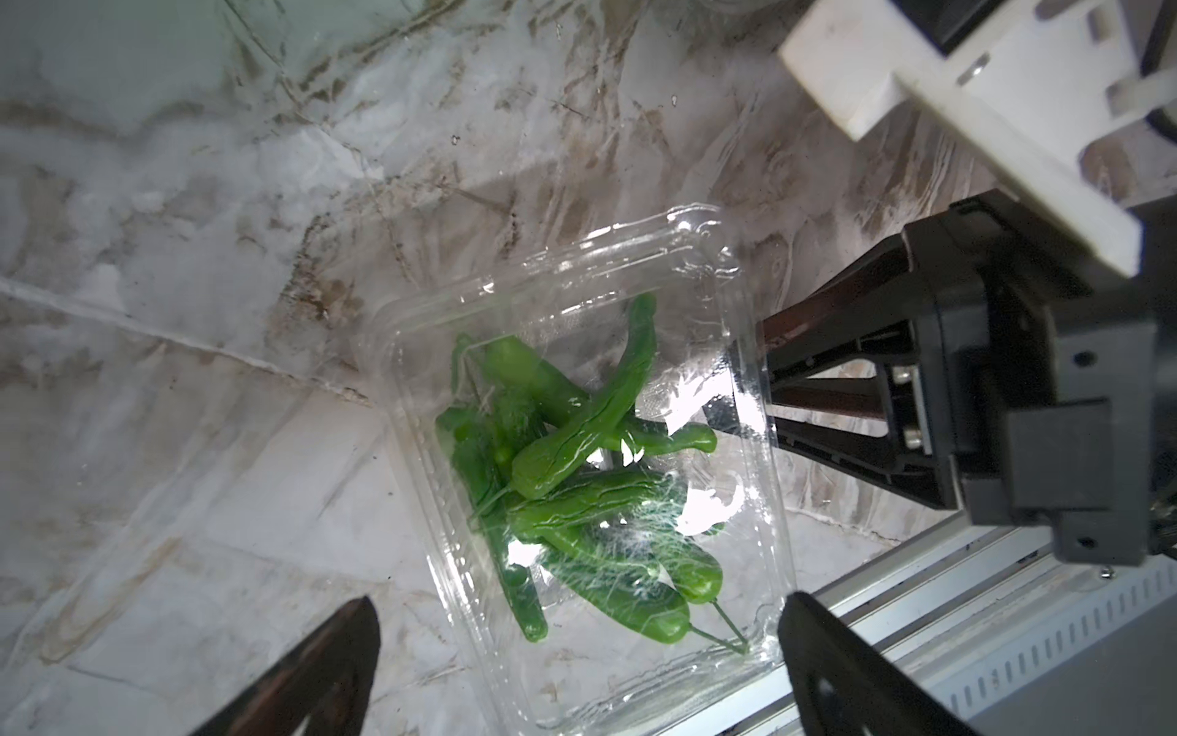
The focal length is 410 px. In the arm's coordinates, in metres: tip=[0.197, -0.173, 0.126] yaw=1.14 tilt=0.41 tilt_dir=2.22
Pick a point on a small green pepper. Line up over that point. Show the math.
Small green pepper: at (607, 591)
Spot straight below the gripper: (548, 502)
Gap right in the picture ≈ 0.025 m
Gap up in the picture ≈ -0.039 m
Picture right, in the arm's axes = (cos(yaw), sin(yaw)) = (cos(1.14), sin(1.14)) = (0.418, 0.909)
Picture up, in the arm's axes = (-sin(yaw), cos(yaw)) = (-0.909, 0.418)
Move = gap right × picture right + gap up × picture up = 0.025 × (0.418, 0.909) + (-0.039) × (-0.909, 0.418) = (0.046, 0.006) m
Target = tip + move = (0.197, -0.173) + (0.046, 0.006) = (0.243, -0.167) m
Length of the move = √(0.046² + 0.006²) = 0.046 m
Lined up to begin with (within 0.02 m)? 0.046 ≥ 0.02, so no
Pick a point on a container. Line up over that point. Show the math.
Container: at (598, 678)
Spot straight below the gripper: (548, 502)
Gap right in the picture ≈ 0.034 m
Gap up in the picture ≈ -0.120 m
Picture right, in the arm's axes = (cos(yaw), sin(yaw)) = (cos(1.14), sin(1.14)) = (0.418, 0.909)
Picture up, in the arm's axes = (-sin(yaw), cos(yaw)) = (-0.909, 0.418)
Move = gap right × picture right + gap up × picture up = 0.034 × (0.418, 0.909) + (-0.120) × (-0.909, 0.418) = (0.123, -0.019) m
Target = tip + move = (0.197, -0.173) + (0.123, -0.019) = (0.320, -0.192) m
Length of the move = √(0.123² + (-0.019)²) = 0.124 m
Lined up to begin with (within 0.02 m)? 0.124 ≥ 0.02, so no
